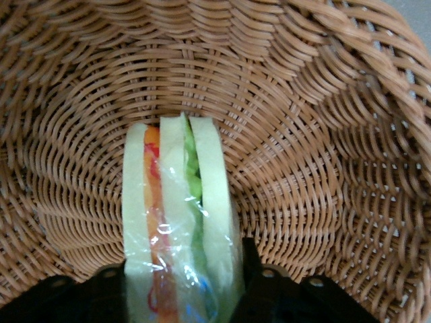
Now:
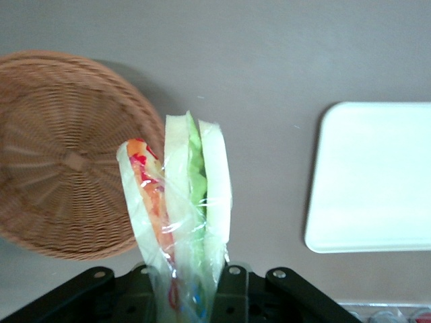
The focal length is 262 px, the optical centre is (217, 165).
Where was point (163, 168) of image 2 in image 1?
moved
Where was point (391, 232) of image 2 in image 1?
out of view
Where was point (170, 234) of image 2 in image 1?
moved
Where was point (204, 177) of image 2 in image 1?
moved
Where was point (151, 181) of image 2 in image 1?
moved
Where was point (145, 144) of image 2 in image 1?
moved
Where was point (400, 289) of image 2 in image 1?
out of view
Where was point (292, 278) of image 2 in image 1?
on the gripper
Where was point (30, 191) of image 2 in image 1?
[57, 229]
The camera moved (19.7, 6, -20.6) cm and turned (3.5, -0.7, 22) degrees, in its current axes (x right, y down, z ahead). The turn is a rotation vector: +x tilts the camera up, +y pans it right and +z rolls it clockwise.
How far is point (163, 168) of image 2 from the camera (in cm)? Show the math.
Match in image 1: it moved, so can't triangulate
Depth ≈ 12.5 cm
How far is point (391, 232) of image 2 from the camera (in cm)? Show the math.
Match in image 1: out of view, so can't triangulate
Depth ≈ 46.8 cm
